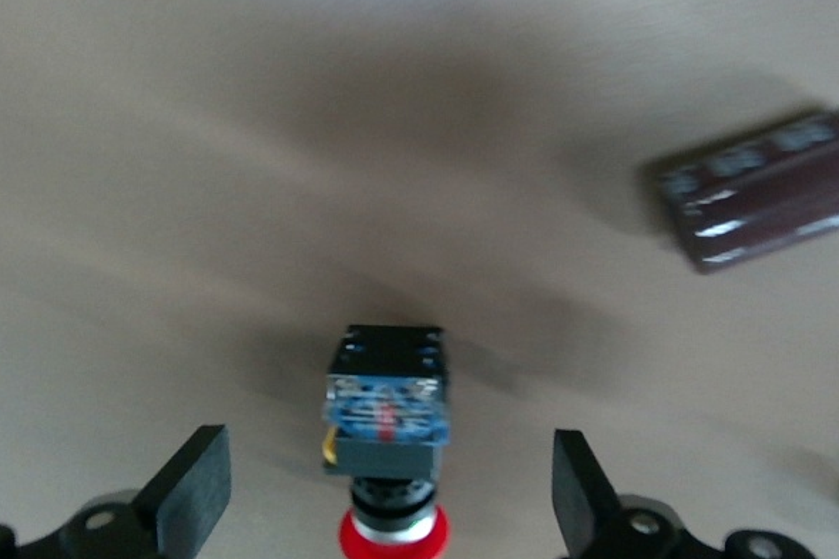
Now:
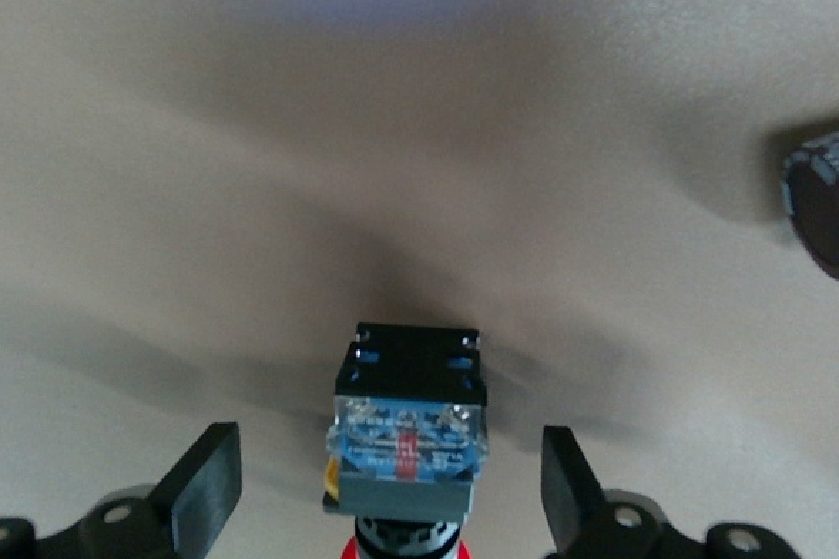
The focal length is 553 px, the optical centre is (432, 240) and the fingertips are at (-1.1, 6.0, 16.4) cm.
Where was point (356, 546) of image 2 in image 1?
[352, 507]
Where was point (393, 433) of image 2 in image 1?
[374, 404]
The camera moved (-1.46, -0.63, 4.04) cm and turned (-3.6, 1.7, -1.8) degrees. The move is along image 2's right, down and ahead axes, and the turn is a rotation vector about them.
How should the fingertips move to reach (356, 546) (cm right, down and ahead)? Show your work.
Match in image 1: (352, 507)
Lens distortion: small
With the camera's turn undone = (352, 507) rotated by (3.6, -1.7, 1.8) degrees = (330, 464)
Shift in y = 464 − 546 = -82 px
Pixels from centre = 464 − 240 = 224 px
Depth = (focal length × move down − pixels from centre × move ahead) ÷ shift = (553 × (-0.63) − 224 × 4.04) ÷ (-82) = (-348.39 − 904.96) ÷ (-82) = -1253.35 ÷ (-82) = 15.3 cm
Right of the camera = (x − centre x) × depth ÷ focal length = (356 − 432) × 15.3 ÷ 553 = -2.1 cm
Down from the camera = (y − centre y) × depth ÷ focal length = (546 − 240) × 15.3 ÷ 553 = 8.5 cm
Offset = (right, down, depth) − fingertips = (-2.1, 8.5, 15.3) − (-1.1, 6.0, 16.4) = (-1.0, 2.5, -1.1) cm
Would closing now pinch that exact spot? no
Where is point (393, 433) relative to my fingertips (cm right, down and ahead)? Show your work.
Match in image 1: (374, 404)
Lens distortion: small
With the camera's turn undone = (374, 404) rotated by (3.6, -1.7, 1.8) degrees = (354, 365)
Shift in y = 365 − 433 = -68 px
Pixels from centre = 365 − 240 = 125 px
Depth = (focal length × move down − pixels from centre × move ahead) ÷ shift = (553 × (-0.63) − 125 × 4.04) ÷ (-68) = (-348.39 − 505) ÷ (-68) = -853.39 ÷ (-68) = 12.5 cm
Right of the camera = (x − centre x) × depth ÷ focal length = (393 − 432) × 12.5 ÷ 553 = -0.9 cm
Down from the camera = (y − centre y) × depth ÷ focal length = (433 − 240) × 12.5 ÷ 553 = 4.4 cm
Offset = (right, down, depth) − fingertips = (-0.9, 4.4, 12.5) − (-1.1, 6.0, 16.4) = (0.2, -1.6, -3.9) cm
Would closing now pinch that exact spot? no
